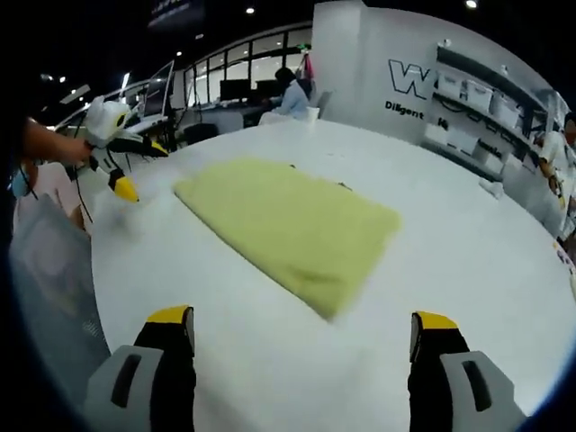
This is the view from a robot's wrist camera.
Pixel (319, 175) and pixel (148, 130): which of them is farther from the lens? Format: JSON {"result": "pixel (148, 130)"}
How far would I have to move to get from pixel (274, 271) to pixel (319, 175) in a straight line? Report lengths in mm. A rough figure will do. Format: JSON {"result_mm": 251}
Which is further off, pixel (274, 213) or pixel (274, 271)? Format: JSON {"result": "pixel (274, 213)"}
